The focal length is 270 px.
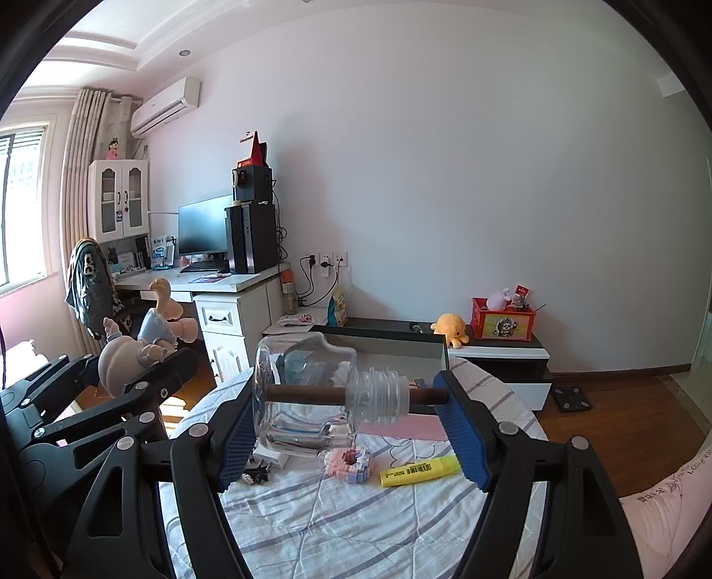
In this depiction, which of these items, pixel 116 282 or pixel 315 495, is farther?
pixel 116 282

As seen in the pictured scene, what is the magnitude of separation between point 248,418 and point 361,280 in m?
1.526

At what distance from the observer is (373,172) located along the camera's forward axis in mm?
1408

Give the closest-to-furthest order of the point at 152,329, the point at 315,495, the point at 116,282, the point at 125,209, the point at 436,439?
the point at 152,329, the point at 315,495, the point at 436,439, the point at 116,282, the point at 125,209

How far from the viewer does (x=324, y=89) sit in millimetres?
1309

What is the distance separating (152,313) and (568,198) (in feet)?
6.066

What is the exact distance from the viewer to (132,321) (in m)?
1.404

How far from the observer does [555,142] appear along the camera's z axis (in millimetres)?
1069

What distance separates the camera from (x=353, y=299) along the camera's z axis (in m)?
1.642

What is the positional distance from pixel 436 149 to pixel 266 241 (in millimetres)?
1085

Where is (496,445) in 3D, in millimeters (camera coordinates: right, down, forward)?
(43, 41, 65)

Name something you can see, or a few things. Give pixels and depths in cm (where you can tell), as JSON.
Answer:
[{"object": "low cabinet", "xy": [499, 352], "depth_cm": 116.5}, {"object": "yellow highlighter", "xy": [421, 470], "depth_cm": 27.3}, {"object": "clear glass bottle", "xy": [312, 392]}, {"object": "pink block model", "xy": [349, 463], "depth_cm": 28.8}]

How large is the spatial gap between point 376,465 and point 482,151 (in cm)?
156.9

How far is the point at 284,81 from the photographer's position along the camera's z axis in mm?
1335

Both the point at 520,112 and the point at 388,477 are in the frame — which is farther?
the point at 520,112

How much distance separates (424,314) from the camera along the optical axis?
156.6 centimetres

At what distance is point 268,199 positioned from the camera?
4.760 feet

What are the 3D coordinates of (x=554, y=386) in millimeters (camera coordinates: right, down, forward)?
(1352, 538, 1394)
